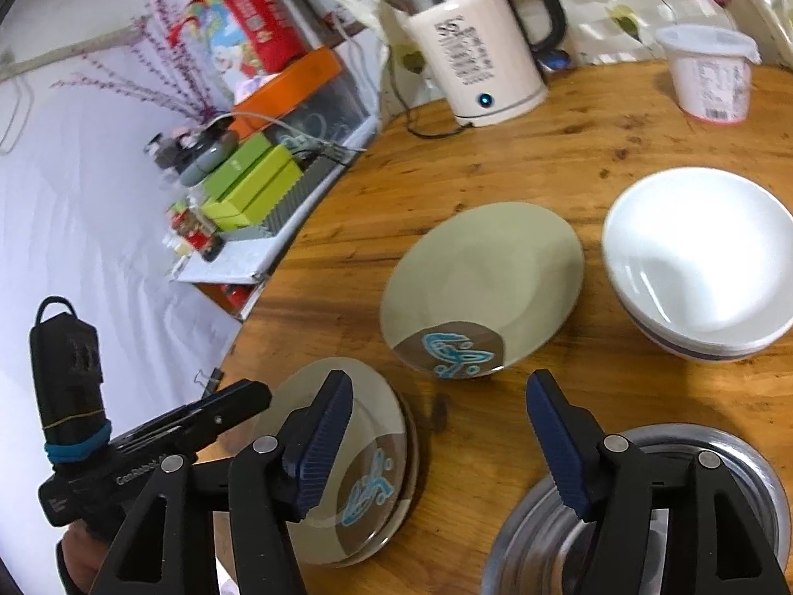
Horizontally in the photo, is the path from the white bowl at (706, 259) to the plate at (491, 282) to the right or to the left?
left
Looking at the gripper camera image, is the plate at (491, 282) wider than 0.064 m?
yes
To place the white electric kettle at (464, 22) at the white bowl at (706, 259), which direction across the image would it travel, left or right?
right
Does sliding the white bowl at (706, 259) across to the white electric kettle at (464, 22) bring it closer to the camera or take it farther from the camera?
farther
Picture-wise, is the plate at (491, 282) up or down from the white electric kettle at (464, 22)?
down
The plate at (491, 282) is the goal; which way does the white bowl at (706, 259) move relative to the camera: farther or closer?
farther
